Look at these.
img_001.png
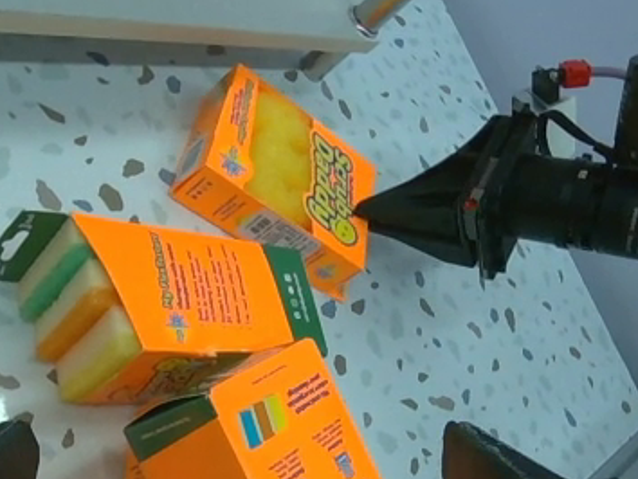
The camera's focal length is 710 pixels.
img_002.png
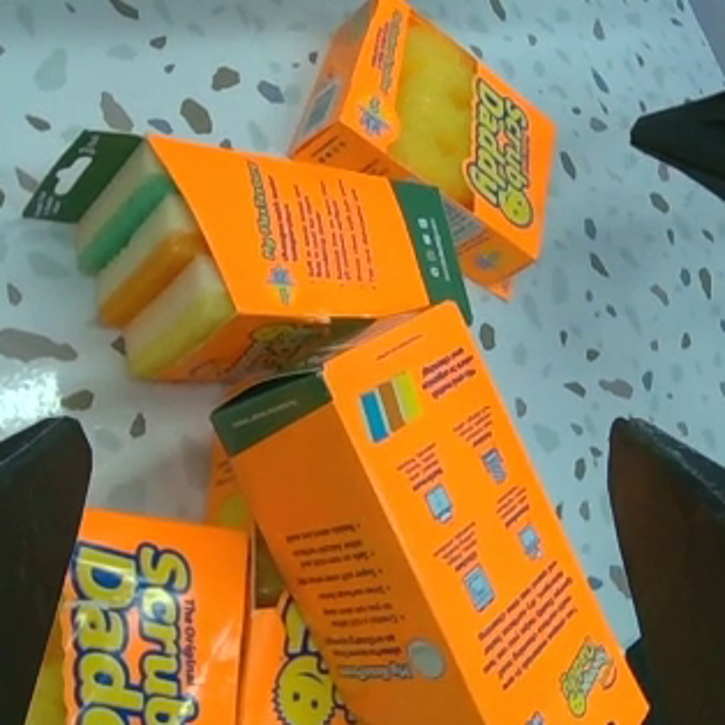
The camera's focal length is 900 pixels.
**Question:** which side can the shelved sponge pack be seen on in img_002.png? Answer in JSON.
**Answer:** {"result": "left"}

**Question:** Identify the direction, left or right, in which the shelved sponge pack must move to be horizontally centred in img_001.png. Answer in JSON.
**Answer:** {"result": "right"}

